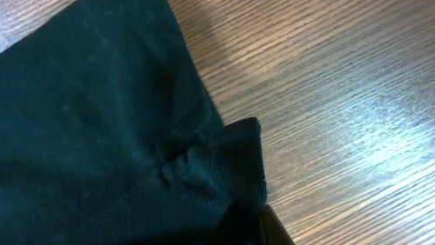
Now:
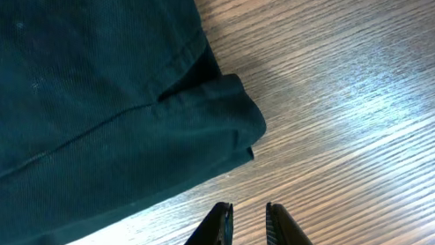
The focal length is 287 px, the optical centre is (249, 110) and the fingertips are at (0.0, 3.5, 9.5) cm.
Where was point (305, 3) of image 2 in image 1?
[302, 76]
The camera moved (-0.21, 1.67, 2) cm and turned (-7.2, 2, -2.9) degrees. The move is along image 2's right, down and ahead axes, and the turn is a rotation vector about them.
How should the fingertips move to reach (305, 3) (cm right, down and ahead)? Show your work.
Same point in image 1: (302, 76)
Lens distortion: small
With the camera's turn undone = (302, 76) rotated by (7.2, -2, 2.9) degrees = (295, 42)
Shift in y = 42 - 3 = 39 px
Pixels from centre = 42 - 110 = -68 px
Depth = (focal length * move down - pixels from centre * move ahead) / shift = (287 * 1.67 - (-68) * 2) / 39 = (479.29 - (-136)) / 39 = 615.29 / 39 = 15.8 cm
Right of the camera = (x - centre x) * depth / focal length = (305 - 249) * 15.8 / 287 = 3.1 cm
Down from the camera = (y - centre y) * depth / focal length = (3 - 110) * 15.8 / 287 = -5.9 cm
Offset = (right, down, depth) - fingertips = (3.1, -5.9, 15.8) - (0.0, 3.5, 9.5) = (3.1, -9.4, 6.3) cm
Between the fingers? no
